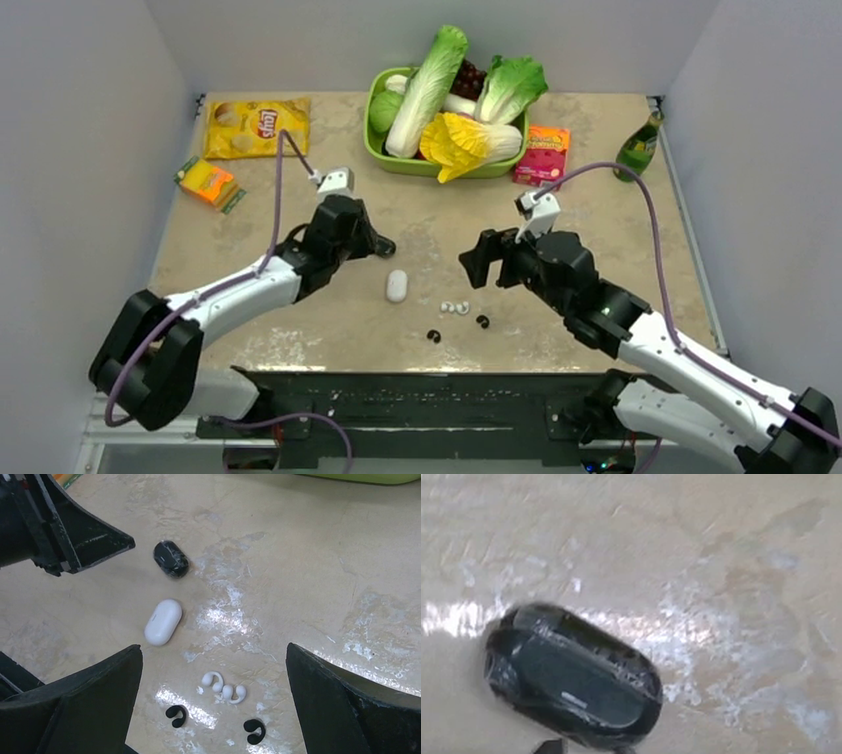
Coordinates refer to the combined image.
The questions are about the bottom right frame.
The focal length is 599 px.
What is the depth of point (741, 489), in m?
0.253
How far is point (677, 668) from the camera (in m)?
0.241
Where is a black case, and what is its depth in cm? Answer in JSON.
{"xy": [573, 675], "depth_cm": 20.1}
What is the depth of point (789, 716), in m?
0.258
